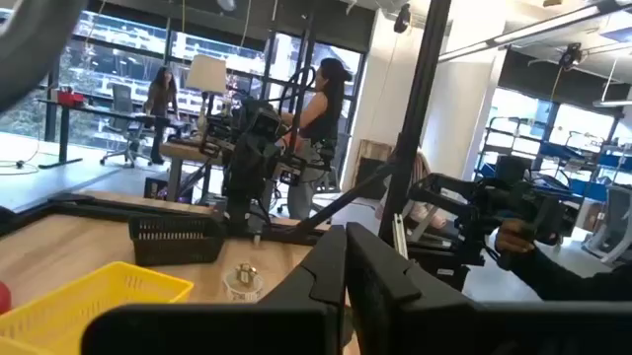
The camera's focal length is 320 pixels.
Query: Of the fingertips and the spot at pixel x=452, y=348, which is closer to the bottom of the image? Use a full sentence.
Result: The spot at pixel x=452, y=348 is nearer the bottom of the image than the fingertips.
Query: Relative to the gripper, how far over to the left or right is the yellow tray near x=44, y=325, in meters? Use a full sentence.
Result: The side-to-side move that centers the gripper on the yellow tray near x=44, y=325 is 0.280 meters to the left.
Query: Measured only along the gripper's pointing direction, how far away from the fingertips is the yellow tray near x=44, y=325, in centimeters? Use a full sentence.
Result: Moving straight along its axis, the tool tip reaches the level of the yellow tray near x=44, y=325 after 14.7 centimeters.
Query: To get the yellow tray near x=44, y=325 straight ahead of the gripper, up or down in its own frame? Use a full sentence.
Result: For pointing at the yellow tray near x=44, y=325, the required vertical shift in the gripper frame is down.
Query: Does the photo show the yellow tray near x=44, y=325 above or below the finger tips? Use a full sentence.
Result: The yellow tray near x=44, y=325 appears below the finger tips in the photo.
